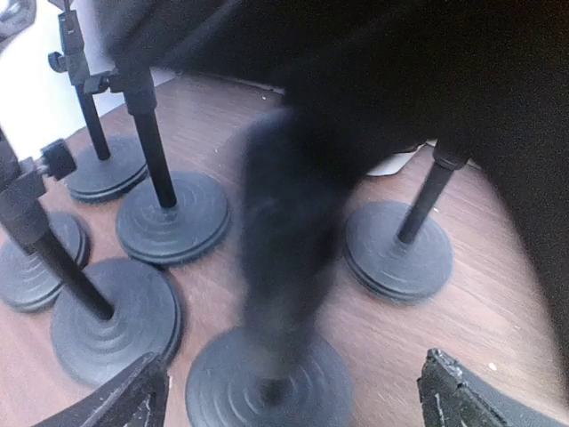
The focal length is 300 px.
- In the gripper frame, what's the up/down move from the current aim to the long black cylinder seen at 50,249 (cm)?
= up: 2.0
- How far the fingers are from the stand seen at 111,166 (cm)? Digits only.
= 30.4
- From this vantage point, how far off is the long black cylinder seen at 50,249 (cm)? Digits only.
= 12.2
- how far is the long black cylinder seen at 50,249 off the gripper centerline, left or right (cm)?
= left: 12.6
